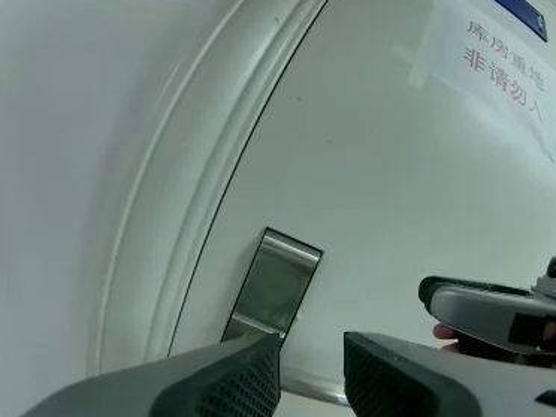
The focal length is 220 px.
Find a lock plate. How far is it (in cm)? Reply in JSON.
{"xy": [271, 284], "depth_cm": 24.5}
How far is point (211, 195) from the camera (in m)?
0.245
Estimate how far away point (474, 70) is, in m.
0.251
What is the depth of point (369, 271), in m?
0.256
